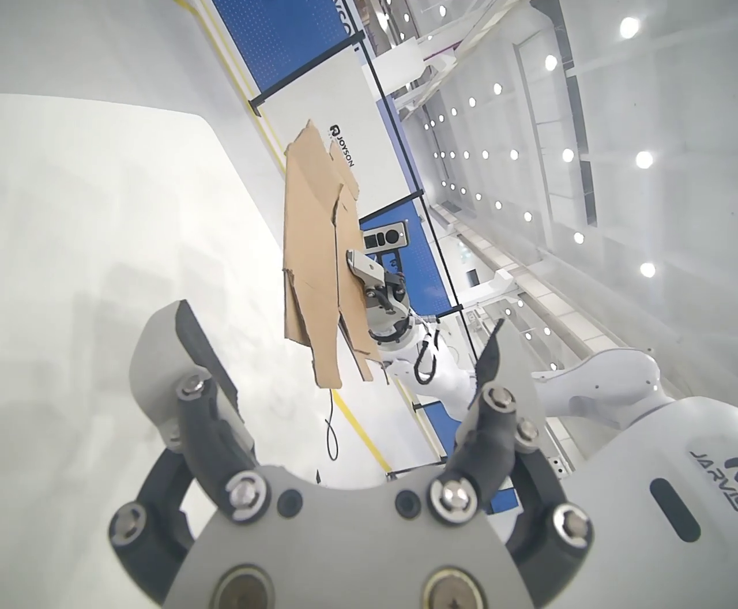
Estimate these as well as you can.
ok so the spot at 632,296 and the spot at 370,116, which one is further away from the camera in this shot
Answer:
The spot at 632,296
Out of the spot at 411,440 and the spot at 449,141, which one is the farther away?
Answer:
The spot at 449,141
Checking: how far is the spot at 351,312 from my camera right now?
Answer:
Roughly 0.23 metres
Who's closer to the camera, the spot at 135,431 or the spot at 111,553?
Answer:
The spot at 111,553
